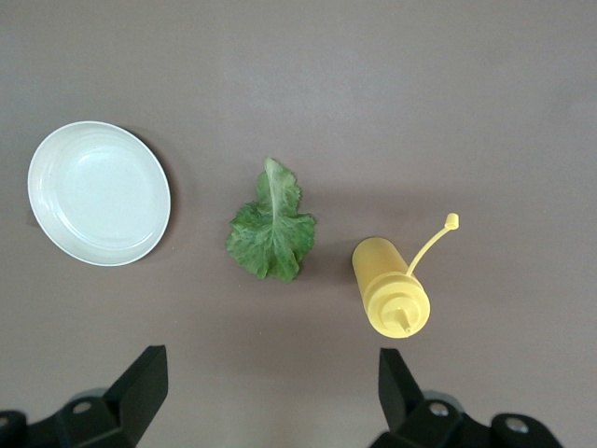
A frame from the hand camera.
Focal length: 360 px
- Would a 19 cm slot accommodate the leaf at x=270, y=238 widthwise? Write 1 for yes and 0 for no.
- 1
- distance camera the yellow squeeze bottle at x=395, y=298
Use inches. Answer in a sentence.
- From the viewpoint of this photo, the yellow squeeze bottle at x=395, y=298 is 13.6 in away.
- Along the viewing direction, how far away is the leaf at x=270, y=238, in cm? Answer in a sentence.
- Along the camera's viewing axis, the leaf at x=270, y=238 is 50.0 cm out.
